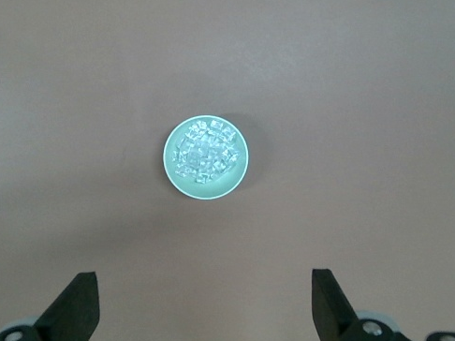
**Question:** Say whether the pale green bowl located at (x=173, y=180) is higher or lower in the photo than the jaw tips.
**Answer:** In the photo, the pale green bowl located at (x=173, y=180) appears higher than the jaw tips.

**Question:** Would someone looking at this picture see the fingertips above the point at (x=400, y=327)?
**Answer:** Yes.

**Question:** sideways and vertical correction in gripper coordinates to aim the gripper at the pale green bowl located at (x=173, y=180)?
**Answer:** To line the gripper up with the pale green bowl located at (x=173, y=180) in its own frame, it should move 7.5 cm to the left and 4.6 cm down.

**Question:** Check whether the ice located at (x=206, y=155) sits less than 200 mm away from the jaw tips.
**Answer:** No

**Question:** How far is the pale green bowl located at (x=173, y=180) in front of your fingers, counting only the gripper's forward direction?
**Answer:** Along the gripper's pointing direction, the pale green bowl located at (x=173, y=180) lies ahead of the fingertips by 41.9 cm.

